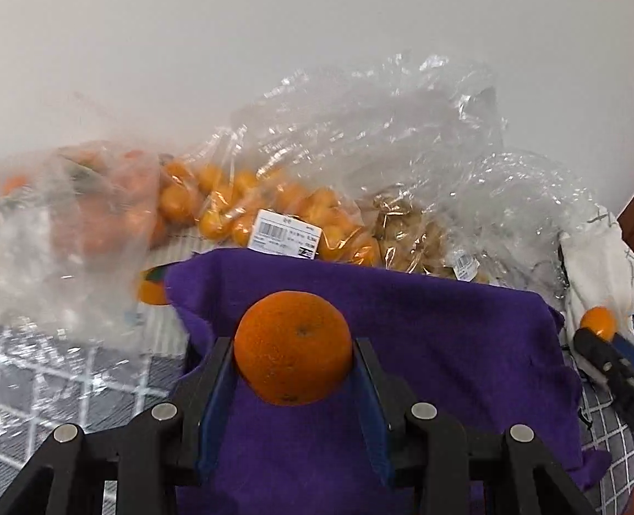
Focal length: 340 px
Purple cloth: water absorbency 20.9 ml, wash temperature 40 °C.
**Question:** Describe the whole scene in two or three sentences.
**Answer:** A black gripper holds an orange fruit above a purple cloth. Behind the cloth, clear plastic bags of orange and brownish produce rest against a pale wall. A dark cloth with a white grid pattern shows at the sides, and part of another black gripper is at the right edge.

**Question:** Camera-to-purple cloth seen at (463, 347) range? No need to be exact. Spell it out.
**Answer:** Eleven inches.

**Question:** When you look at this photo, can you tell me which of the two, point (52, 239) or the white barcode label seen at (284, 237), is positioned farther away from the camera that took it?
**Answer:** The white barcode label seen at (284, 237).

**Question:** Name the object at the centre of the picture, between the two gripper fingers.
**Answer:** An orange fruit

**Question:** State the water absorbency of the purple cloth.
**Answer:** The purple cloth's water absorbency is 20.9 ml.

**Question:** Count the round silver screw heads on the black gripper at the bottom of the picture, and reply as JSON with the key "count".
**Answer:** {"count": 4}

**Question:** I want to know how far point (107, 22) is from the camera. No need to be exact. Spell it out.
**Answer:** Eight inches.

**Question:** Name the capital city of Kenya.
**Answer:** Nairobi

